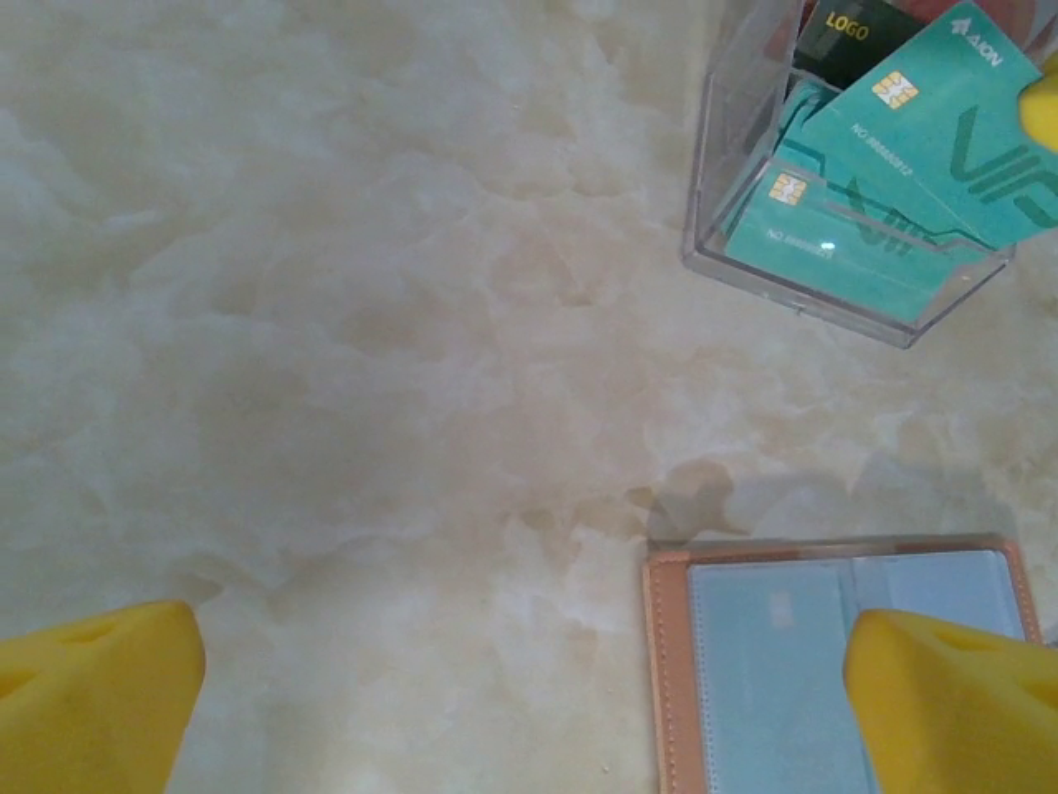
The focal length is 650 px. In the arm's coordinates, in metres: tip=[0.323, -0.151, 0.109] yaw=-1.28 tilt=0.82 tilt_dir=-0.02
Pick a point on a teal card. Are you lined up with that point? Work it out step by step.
Teal card: at (941, 124)
Spot straight below the gripper: (411, 626)
Error right in the picture ~ 0.143 m
Error up in the picture ~ 0.148 m
Picture right, in the arm's axes = (cos(yaw), sin(yaw)) = (cos(-1.28), sin(-1.28)) = (0.287, -0.958)
Picture up, in the arm's axes = (-sin(yaw), cos(yaw)) = (0.958, 0.287)
Move = error right * picture right + error up * picture up = 0.143 * (0.287, -0.958) + 0.148 * (0.958, 0.287) = (0.183, -0.095) m
New position = tip + move = (0.323, -0.151) + (0.183, -0.095) = (0.506, -0.246) m
Distance to move = sqrt(0.183**2 + (-0.095)**2) = 0.206 m
Lined up (within 0.02 m)? 0.206 >= 0.02, so no
